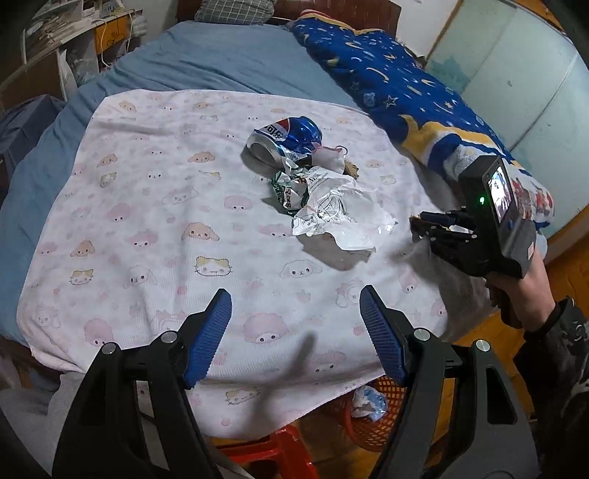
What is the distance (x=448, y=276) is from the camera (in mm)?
234

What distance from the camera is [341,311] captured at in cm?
17.6

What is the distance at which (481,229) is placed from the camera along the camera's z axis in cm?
16.9

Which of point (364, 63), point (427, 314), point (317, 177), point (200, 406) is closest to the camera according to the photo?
point (200, 406)

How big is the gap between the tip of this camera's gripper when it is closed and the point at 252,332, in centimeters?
5.3

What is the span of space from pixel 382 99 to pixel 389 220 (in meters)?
0.387

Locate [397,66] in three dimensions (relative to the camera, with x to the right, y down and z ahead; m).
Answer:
(0.489, -0.804, 0.765)

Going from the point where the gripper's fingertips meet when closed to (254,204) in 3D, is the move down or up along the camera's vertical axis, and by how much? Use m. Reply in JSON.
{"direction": "up", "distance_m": 0.071}

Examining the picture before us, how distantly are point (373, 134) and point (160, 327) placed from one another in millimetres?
519

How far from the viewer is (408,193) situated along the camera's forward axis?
36.2 centimetres

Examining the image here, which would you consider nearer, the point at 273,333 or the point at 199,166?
the point at 273,333

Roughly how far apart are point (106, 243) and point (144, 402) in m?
0.160

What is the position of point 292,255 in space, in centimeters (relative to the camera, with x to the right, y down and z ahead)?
(-0.2, 1.9, 21.7)

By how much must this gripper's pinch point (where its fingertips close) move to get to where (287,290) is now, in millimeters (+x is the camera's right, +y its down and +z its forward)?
(-5, 11, 54)

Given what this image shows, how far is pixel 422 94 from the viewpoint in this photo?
1.866 ft

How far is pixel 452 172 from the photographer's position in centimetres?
34.4

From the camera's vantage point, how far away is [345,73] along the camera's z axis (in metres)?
0.580

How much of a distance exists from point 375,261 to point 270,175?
0.575ft

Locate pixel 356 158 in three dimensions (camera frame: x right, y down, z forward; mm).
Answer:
(112, -140, 383)

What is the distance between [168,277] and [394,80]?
2.562 feet

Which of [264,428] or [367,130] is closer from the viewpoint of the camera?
[264,428]

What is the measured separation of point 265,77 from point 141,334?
2.045ft

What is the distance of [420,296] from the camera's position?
20.9 centimetres

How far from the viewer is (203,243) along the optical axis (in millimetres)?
197

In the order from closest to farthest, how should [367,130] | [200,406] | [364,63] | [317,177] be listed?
1. [200,406]
2. [317,177]
3. [367,130]
4. [364,63]

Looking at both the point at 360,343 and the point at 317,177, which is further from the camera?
the point at 317,177

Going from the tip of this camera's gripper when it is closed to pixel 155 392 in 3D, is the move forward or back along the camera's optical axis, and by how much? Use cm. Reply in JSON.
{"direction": "back", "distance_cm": 8.5}
